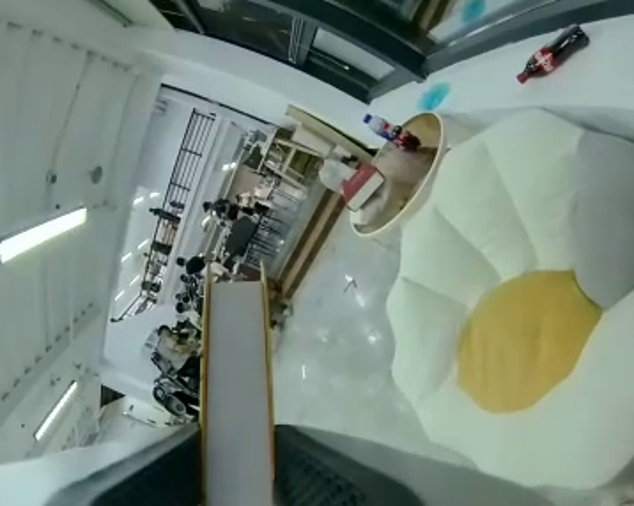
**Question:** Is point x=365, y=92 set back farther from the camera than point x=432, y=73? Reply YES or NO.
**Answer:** YES

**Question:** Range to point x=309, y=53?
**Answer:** 1.67 meters

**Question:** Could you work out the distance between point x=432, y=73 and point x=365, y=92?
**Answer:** 0.89 meters

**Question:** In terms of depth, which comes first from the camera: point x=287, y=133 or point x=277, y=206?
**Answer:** point x=287, y=133

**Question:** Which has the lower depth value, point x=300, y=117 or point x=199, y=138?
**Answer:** point x=300, y=117

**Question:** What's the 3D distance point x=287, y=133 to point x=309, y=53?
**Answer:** 1.41 meters

